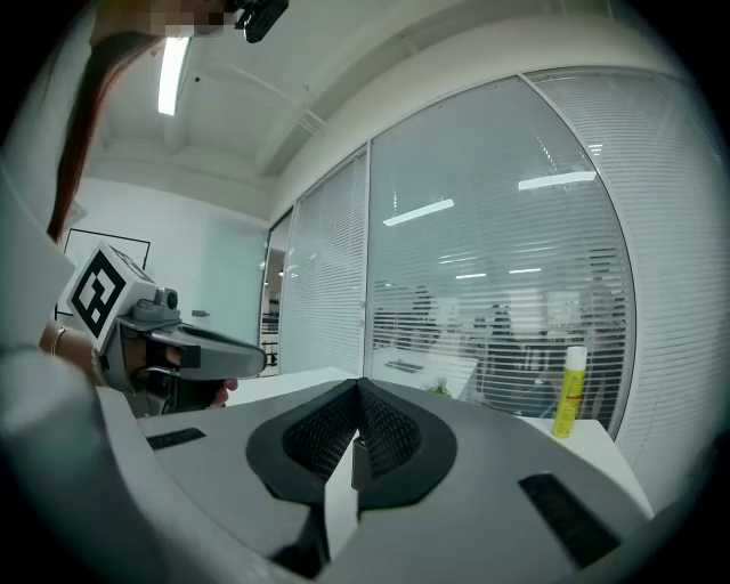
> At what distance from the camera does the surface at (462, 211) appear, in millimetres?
Approx. 587 millimetres.
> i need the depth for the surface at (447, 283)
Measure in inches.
Approx. 23.8 inches.
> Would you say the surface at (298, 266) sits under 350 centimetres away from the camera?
Yes.
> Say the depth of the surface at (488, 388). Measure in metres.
Approx. 0.453 metres.
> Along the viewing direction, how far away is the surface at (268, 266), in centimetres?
Approx. 219.5 centimetres.
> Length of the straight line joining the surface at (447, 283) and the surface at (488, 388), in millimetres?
Approx. 396 millimetres.
